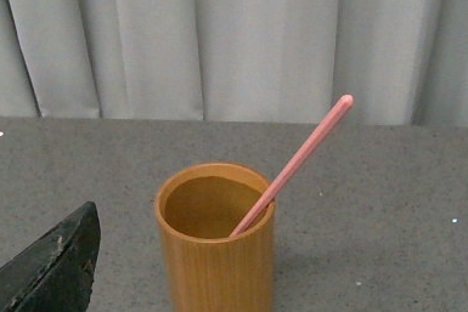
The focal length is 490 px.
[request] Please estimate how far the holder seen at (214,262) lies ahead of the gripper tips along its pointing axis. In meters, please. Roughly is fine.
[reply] 0.14 m.
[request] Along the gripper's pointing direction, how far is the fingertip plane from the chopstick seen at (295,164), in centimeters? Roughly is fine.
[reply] 17 cm.
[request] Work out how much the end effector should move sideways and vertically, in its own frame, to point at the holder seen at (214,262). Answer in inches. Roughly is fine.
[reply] 1 in left; 6 in down.
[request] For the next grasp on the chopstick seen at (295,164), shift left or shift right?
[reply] Right.
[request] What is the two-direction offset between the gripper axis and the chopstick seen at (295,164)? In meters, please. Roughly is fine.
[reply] 0.02 m right; 0.11 m down.
